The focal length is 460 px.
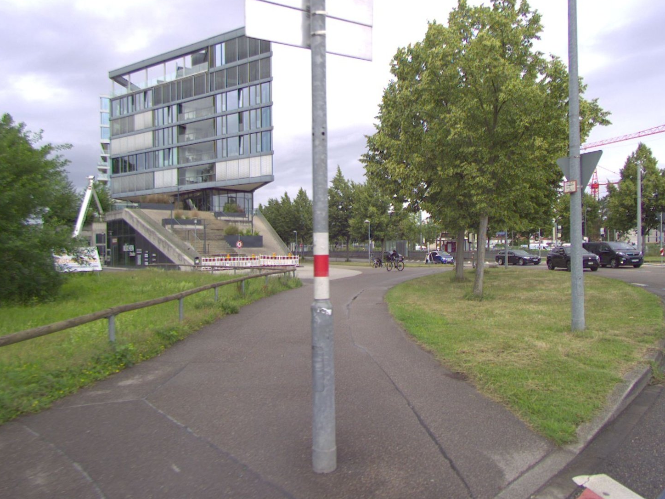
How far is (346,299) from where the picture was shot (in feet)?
45.9

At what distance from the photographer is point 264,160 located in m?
55.9

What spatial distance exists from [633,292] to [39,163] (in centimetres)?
1991

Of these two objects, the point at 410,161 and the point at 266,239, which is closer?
the point at 410,161

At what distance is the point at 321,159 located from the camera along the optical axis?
3.16 m

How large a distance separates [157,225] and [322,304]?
38637 millimetres

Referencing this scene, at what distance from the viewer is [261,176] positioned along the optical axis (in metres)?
56.3

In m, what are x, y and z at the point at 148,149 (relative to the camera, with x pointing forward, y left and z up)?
(66.30, 26.96, 14.12)

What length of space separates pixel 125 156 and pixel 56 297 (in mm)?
60059

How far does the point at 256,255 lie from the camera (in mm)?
44569

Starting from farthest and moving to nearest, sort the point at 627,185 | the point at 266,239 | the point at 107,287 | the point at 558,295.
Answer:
the point at 627,185 → the point at 266,239 → the point at 107,287 → the point at 558,295

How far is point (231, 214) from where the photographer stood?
5618 cm

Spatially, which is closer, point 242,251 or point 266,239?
point 242,251

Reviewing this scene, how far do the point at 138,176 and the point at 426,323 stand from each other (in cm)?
6700

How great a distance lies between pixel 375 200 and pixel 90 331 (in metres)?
50.0

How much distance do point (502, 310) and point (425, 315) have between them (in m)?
2.01

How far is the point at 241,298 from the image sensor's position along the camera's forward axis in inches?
524

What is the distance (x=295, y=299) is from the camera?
13998 millimetres

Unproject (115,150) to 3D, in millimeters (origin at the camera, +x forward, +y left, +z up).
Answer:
(70299, 33842, 14736)

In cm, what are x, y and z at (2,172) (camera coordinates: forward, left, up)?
(1580, 1157, 259)

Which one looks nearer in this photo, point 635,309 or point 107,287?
point 635,309

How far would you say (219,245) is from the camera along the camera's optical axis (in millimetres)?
44320

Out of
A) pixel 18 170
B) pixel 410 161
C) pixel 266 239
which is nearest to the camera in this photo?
pixel 410 161
